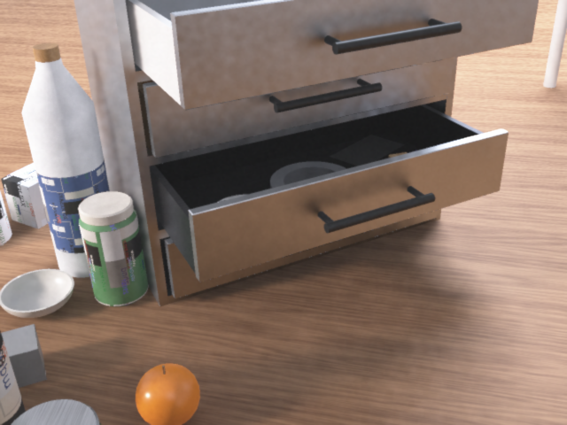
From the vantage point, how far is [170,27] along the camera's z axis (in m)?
0.569

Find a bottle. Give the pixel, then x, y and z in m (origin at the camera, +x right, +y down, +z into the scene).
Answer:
(64, 152), at (-0.273, -0.075, 0.809)

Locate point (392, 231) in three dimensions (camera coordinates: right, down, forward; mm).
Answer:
(165, 29, 977)

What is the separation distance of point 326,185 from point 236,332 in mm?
219

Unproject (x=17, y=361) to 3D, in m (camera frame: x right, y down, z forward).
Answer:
(-0.289, 0.162, 0.704)

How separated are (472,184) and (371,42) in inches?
11.75

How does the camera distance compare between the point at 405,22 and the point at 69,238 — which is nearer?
the point at 405,22

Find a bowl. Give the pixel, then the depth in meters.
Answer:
(36, 293), 0.865 meters

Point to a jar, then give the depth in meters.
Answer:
[113, 248], 0.792 meters

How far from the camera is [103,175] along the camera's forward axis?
0.864m

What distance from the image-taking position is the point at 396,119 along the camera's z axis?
3.292ft

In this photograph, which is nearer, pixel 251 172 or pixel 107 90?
pixel 107 90

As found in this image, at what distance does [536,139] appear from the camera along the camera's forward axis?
126.6cm

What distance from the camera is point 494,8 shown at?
2.278 ft

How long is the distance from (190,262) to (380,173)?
0.236 metres

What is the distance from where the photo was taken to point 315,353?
2.477 ft

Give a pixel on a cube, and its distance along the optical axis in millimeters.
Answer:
(25, 355), 704 millimeters

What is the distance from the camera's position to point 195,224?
0.656 m

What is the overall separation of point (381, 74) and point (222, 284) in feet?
1.130

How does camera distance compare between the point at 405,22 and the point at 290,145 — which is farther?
the point at 290,145

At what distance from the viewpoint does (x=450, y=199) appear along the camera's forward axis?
814 mm
